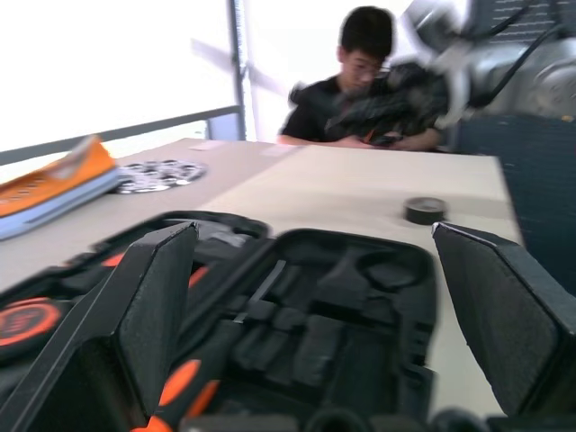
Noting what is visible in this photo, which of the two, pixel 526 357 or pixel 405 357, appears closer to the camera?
pixel 526 357

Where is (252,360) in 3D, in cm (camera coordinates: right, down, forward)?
(-2.0, 8.4, 20.9)

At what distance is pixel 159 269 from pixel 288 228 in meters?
0.328

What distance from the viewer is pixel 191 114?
118.6 cm

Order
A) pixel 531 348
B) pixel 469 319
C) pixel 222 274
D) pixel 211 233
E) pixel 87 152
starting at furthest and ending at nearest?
pixel 87 152, pixel 211 233, pixel 222 274, pixel 469 319, pixel 531 348

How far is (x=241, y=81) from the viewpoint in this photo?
143.4 cm

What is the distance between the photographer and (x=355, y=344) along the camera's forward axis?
230 millimetres

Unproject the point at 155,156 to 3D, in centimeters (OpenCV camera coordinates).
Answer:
(-29.3, -13.7, 78.7)

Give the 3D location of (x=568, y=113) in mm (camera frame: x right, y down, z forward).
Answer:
(246, -91, 305)

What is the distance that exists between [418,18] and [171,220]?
0.322 m

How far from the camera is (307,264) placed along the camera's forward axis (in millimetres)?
309

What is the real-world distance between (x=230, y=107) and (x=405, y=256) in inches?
48.36

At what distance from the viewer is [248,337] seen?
22.4cm

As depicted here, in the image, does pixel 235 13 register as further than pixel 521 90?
Yes

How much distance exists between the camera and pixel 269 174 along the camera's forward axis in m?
0.626

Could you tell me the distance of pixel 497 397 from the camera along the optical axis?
0.072 meters

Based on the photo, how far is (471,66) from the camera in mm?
317

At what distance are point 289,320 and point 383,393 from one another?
7.0 cm

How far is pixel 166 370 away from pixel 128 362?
0.018 m

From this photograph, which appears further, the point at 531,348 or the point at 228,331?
the point at 228,331

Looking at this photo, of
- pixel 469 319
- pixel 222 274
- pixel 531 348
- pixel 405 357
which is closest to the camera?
pixel 531 348

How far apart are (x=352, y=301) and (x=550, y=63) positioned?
264mm

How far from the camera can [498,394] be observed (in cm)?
7.2
